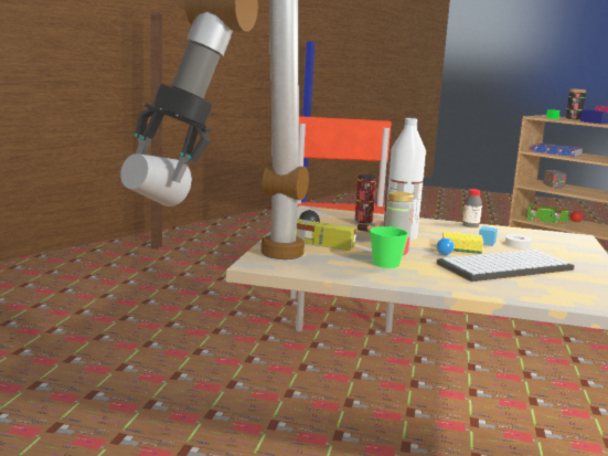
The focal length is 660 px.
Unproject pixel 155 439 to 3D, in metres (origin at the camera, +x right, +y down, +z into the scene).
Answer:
(-0.434, 0.618, 1.942)

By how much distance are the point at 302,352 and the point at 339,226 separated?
105.8cm

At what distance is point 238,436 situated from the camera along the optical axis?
1.98m

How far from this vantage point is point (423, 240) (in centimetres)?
173.2

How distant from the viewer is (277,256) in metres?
1.50

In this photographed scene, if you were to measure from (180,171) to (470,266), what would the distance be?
0.76 m

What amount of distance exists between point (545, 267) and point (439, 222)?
47.5cm

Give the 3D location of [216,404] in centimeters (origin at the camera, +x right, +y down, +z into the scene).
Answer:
(-28.2, 57.2, 215.1)

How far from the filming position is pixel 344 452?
192.6 centimetres

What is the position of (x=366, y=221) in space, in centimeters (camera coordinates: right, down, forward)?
(17.9, -1.9, 186.9)

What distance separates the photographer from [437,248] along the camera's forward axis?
159.6 cm

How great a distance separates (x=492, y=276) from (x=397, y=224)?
0.828ft

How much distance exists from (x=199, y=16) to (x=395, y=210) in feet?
2.42

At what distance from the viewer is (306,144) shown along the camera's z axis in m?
2.95

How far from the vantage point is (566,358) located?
2.62 metres

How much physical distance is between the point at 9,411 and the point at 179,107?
1.50 m

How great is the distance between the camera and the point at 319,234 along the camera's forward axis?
1619mm

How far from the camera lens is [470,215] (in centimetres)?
188.5
